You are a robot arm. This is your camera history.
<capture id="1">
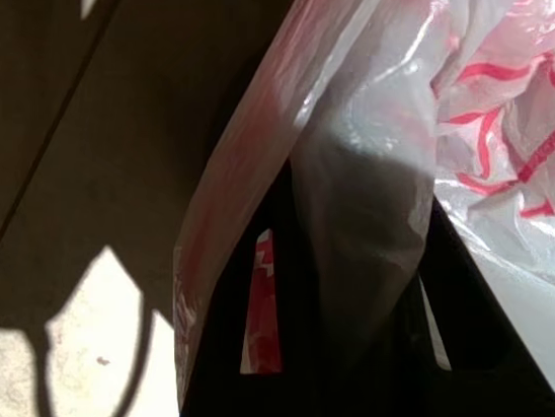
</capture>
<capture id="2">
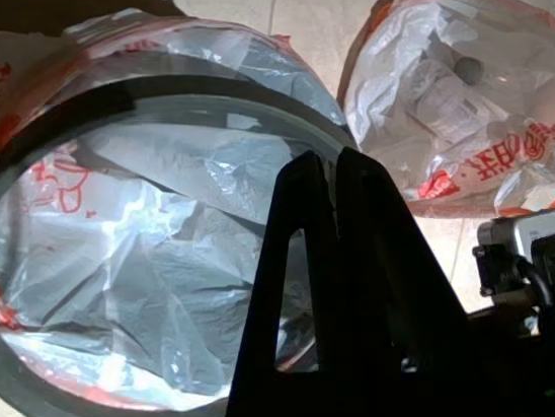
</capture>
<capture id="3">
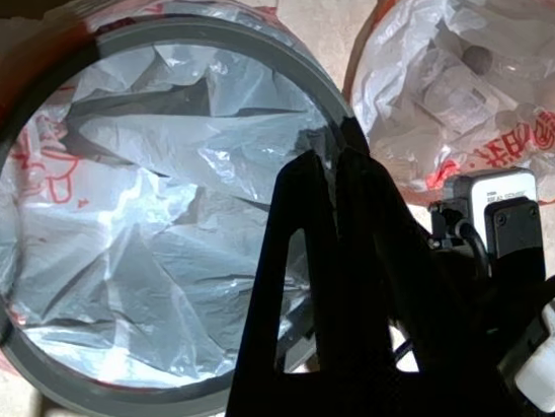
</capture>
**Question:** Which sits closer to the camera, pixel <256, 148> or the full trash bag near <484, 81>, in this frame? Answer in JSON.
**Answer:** {"value": "pixel <256, 148>"}

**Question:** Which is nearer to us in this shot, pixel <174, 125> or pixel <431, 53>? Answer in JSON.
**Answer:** {"value": "pixel <174, 125>"}

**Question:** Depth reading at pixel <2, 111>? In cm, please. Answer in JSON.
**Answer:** {"value_cm": 34.9}

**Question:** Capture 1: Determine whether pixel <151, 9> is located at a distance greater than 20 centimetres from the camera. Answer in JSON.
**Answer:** {"value": true}

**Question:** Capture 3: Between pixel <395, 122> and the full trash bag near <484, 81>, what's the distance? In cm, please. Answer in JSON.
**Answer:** {"value_cm": 10.5}

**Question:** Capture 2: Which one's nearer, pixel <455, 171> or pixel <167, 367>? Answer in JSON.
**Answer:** {"value": "pixel <167, 367>"}

